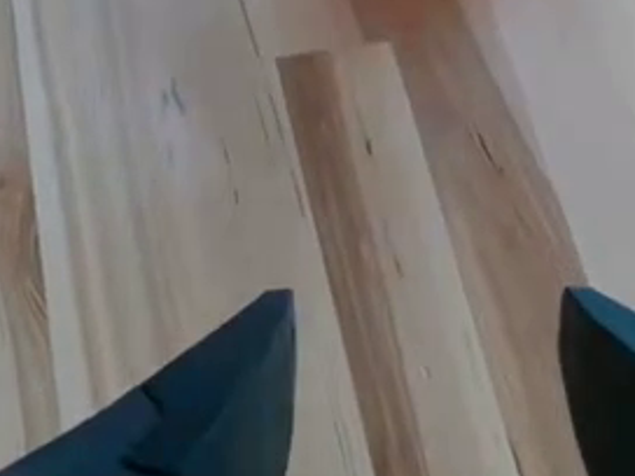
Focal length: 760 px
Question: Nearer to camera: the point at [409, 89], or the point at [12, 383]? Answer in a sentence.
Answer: Of the point at [409, 89] and the point at [12, 383], the lower depth value goes to the point at [12, 383].

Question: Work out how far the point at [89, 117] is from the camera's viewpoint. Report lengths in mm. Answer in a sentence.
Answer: From where the picture was taken, the point at [89, 117] is about 264 mm away.

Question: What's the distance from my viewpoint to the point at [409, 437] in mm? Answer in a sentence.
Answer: The image puts the point at [409, 437] at a depth of 241 mm.

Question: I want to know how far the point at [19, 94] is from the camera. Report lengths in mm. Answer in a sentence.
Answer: The z-distance from the camera to the point at [19, 94] is 265 mm.

